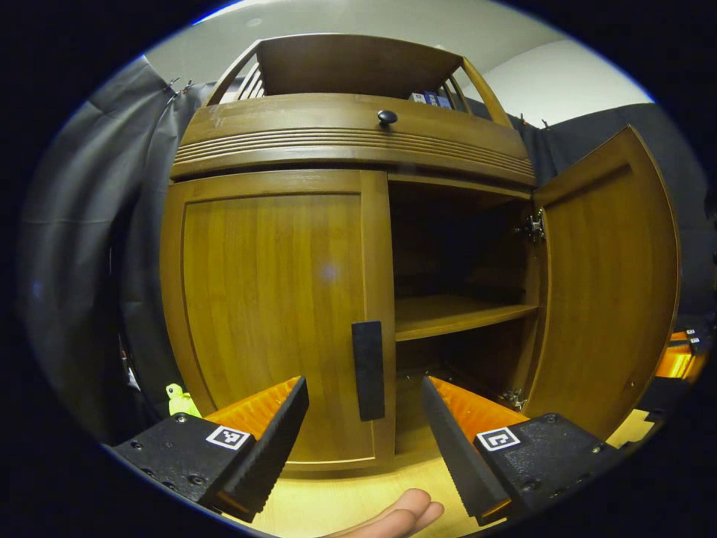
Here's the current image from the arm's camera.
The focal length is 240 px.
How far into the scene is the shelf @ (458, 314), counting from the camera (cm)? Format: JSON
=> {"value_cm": 33.5}
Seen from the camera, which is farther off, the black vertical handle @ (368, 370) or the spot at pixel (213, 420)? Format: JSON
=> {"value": "black vertical handle @ (368, 370)"}
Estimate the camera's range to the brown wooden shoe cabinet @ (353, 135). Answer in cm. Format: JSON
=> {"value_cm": 24.8}
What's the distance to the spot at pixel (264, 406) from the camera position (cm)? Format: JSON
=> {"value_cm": 10.1}
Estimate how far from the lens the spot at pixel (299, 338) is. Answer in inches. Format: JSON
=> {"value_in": 9.2}
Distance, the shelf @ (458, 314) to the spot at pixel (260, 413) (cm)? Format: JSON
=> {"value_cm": 31.6}
